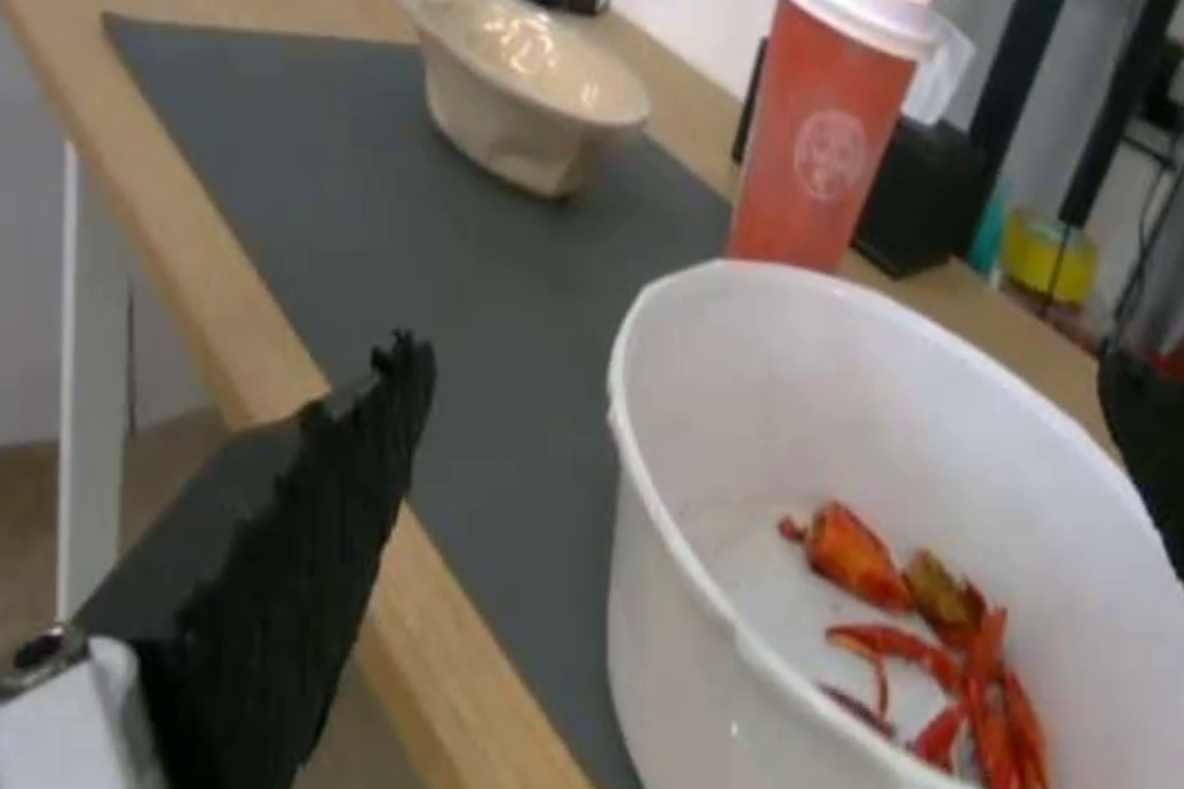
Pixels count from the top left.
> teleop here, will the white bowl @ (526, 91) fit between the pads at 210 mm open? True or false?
true
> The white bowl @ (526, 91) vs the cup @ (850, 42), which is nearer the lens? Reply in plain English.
In the comparison between the white bowl @ (526, 91) and the cup @ (850, 42), the closer to the camera is the cup.
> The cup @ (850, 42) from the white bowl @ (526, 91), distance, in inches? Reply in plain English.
The distance separating the cup @ (850, 42) and the white bowl @ (526, 91) is roughly 8.9 in.
